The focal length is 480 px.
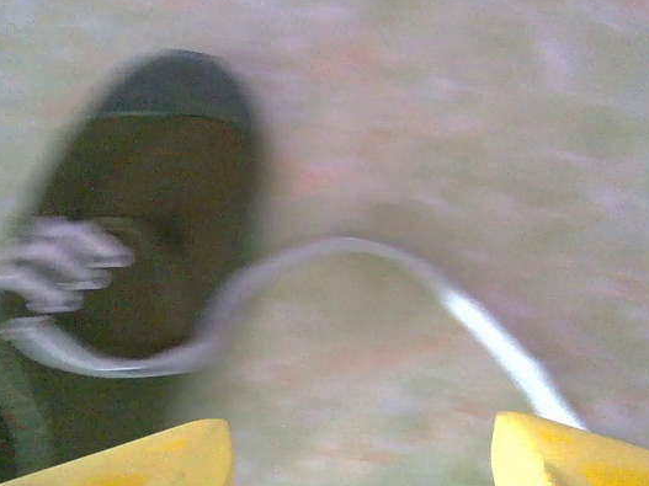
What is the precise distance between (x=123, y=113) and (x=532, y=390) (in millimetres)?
217

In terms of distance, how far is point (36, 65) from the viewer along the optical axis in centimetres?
29.1

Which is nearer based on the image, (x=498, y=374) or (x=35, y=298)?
(x=35, y=298)

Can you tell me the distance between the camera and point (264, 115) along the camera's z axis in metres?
0.255

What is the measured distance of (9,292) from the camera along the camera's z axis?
166 mm

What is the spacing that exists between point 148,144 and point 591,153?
7.98 inches

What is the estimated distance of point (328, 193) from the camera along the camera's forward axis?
0.236 meters

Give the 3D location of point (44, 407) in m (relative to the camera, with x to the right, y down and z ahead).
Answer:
(-0.094, 0.056, 0.165)

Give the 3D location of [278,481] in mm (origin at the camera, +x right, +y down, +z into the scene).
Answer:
(-19, 101, 201)

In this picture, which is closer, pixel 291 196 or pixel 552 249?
pixel 552 249

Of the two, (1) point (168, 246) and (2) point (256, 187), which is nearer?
(1) point (168, 246)

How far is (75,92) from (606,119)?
284mm

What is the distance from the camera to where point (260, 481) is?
20.2 cm

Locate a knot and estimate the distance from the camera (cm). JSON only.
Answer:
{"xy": [60, 263], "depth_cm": 17.5}

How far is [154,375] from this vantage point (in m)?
0.177

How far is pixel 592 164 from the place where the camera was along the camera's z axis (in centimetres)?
21.8

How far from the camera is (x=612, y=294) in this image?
200 millimetres

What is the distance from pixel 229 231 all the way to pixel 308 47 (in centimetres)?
12.3

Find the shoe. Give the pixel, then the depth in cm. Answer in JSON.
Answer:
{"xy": [159, 202], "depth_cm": 19.8}
